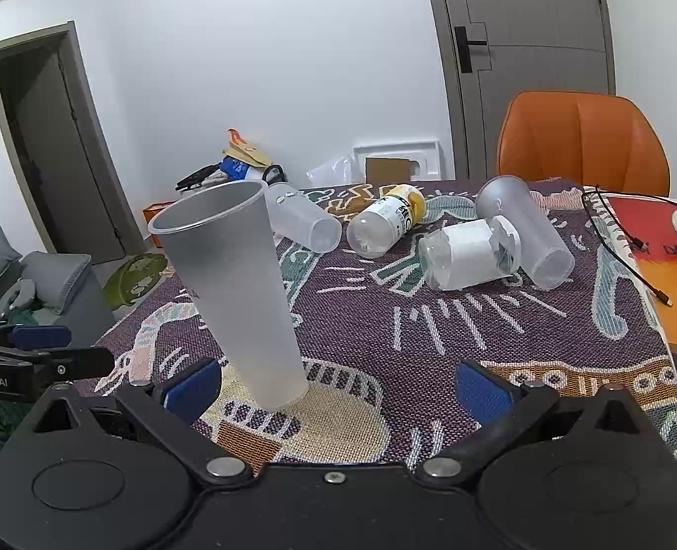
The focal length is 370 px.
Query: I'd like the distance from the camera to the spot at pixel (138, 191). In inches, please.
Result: Roughly 98.3 inches.
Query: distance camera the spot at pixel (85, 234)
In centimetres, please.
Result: Roughly 261.5 centimetres.
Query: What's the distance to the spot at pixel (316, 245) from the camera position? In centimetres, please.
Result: Roughly 50.8 centimetres.
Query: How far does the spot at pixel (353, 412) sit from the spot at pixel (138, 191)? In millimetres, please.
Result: Roughly 2809 millimetres.
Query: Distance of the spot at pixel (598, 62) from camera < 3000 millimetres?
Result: Yes.
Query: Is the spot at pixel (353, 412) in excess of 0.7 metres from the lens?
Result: No.
